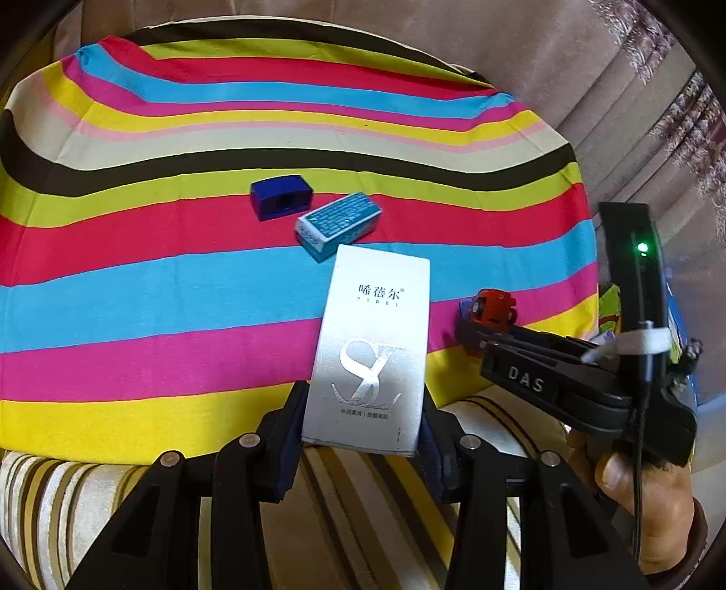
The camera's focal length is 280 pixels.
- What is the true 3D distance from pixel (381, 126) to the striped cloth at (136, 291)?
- 41.4 centimetres.
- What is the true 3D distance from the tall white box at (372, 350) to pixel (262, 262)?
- 13.7 centimetres.
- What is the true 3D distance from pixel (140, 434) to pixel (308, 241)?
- 18.1 centimetres.
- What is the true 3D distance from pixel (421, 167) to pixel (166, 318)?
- 35.5 centimetres.
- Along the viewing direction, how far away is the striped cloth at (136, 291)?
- 15.8 centimetres.
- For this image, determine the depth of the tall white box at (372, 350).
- 10.2 centimetres.
